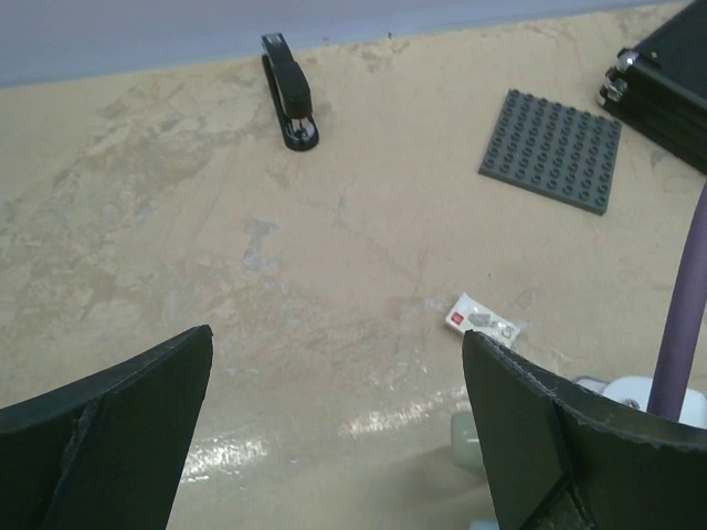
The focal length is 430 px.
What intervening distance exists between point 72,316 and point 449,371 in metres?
0.31

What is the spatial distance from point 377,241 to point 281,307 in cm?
10.6

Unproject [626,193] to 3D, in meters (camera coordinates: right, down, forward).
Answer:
(0.269, -0.076, 0.431)

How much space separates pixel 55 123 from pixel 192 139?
0.15m

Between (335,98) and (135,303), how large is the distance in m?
0.30

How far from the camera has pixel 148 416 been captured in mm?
101

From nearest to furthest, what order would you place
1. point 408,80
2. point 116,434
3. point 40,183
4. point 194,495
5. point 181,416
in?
point 116,434 < point 181,416 < point 194,495 < point 40,183 < point 408,80

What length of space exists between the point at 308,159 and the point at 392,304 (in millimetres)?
177

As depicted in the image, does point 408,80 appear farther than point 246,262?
Yes

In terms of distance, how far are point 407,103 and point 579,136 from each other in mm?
187

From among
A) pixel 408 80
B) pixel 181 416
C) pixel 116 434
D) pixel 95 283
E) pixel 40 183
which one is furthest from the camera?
pixel 408 80

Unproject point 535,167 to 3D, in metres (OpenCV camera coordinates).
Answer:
(0.176, -0.102, 0.431)

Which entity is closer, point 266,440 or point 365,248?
point 266,440

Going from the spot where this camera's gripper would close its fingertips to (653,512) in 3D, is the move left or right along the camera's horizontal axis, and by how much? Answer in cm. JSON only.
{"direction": "right", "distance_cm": 4.7}

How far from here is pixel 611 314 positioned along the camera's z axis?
14.53 inches

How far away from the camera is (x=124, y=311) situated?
1.168 feet

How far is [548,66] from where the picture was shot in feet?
1.70

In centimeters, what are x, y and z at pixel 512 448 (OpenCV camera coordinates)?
(3.6, 4.3, 10.2)

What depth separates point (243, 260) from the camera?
382 mm

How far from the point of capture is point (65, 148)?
437 millimetres

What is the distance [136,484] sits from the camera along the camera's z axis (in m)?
0.10

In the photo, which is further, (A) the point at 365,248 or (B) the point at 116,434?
(A) the point at 365,248

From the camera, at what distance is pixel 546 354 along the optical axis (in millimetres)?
351

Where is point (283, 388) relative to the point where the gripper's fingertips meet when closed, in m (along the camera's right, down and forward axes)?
(-0.051, 0.068, 0.183)

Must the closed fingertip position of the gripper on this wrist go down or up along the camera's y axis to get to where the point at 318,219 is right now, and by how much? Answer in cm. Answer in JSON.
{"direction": "up", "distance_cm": 7.1}

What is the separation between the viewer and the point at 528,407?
9.3 cm

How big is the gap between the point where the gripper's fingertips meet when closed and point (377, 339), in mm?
208
